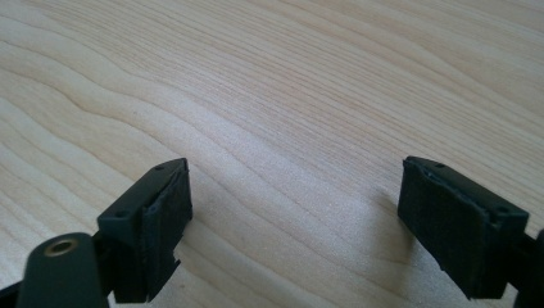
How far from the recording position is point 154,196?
6.6 cm

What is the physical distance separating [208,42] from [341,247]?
0.12 meters

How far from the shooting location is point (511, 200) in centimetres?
10.6

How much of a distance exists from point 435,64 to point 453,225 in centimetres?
10.4

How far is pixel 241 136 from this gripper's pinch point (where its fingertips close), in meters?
0.03

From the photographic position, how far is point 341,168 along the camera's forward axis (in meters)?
0.11

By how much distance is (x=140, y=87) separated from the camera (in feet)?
0.43

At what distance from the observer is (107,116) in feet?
0.41

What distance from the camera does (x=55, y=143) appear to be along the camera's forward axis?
0.384 ft

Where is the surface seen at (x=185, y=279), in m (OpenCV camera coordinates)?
(-0.028, 0.041, 0.092)

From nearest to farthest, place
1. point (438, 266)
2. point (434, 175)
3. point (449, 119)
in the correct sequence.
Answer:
point (434, 175)
point (438, 266)
point (449, 119)

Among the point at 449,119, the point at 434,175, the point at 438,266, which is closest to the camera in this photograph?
the point at 434,175

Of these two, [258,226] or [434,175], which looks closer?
[434,175]

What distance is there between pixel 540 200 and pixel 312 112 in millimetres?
94

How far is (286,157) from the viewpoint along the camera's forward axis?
0.375 feet

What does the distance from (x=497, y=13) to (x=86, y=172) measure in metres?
0.23

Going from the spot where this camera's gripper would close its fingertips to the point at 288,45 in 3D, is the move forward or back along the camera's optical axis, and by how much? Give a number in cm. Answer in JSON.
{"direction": "forward", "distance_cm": 3.4}

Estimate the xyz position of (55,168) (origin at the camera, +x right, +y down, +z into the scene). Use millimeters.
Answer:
(-87, 6, 111)

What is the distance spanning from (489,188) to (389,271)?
0.180 ft

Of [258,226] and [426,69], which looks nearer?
[258,226]

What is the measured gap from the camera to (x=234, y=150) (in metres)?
0.12

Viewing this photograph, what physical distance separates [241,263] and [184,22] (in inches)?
5.23

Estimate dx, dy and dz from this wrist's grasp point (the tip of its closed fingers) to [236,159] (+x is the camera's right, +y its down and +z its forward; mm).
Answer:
(-23, -4, 1)

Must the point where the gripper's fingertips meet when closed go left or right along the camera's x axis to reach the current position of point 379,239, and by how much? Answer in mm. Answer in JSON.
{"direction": "right", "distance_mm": 29}

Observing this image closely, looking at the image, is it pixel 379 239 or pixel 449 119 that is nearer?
pixel 379 239

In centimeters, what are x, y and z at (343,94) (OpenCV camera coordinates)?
(3.4, -2.8, 13.1)

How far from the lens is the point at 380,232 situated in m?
0.10
